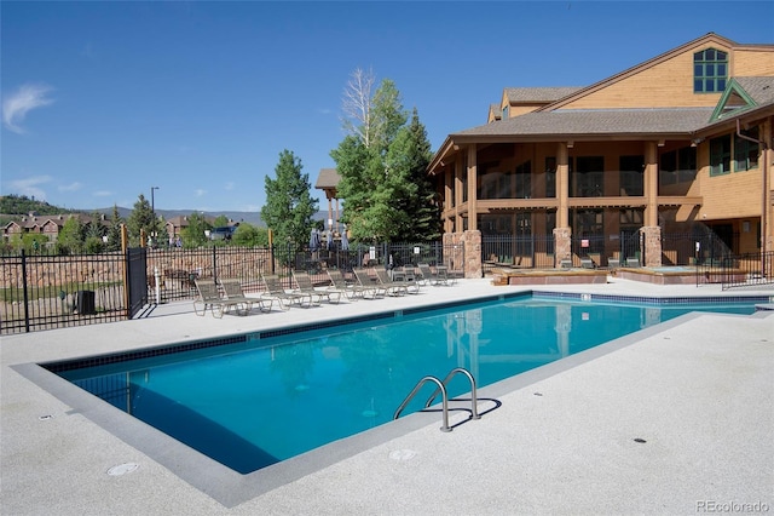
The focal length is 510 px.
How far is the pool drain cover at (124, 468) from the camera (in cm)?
407.8
